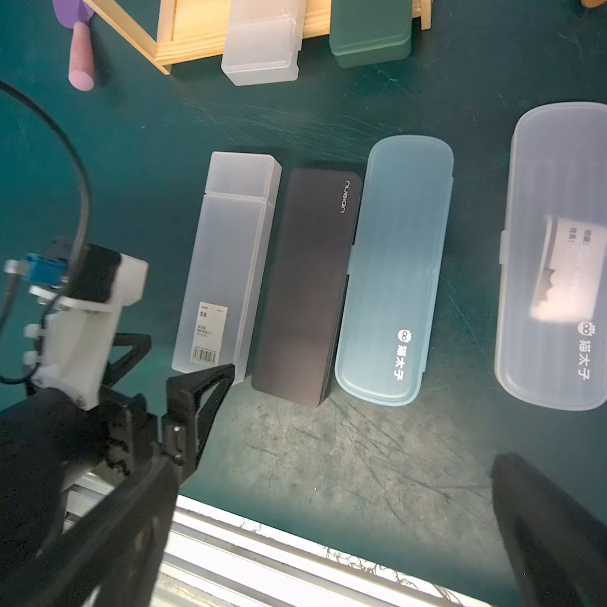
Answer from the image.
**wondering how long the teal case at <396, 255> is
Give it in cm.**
around 21.8 centimetres

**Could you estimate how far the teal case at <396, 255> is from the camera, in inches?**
Approximately 11.7 inches.

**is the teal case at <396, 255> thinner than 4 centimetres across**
no

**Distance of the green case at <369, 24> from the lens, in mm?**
It's roughly 292 millimetres from the lens.

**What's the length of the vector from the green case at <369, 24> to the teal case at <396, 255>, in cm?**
About 18.5 centimetres apart.

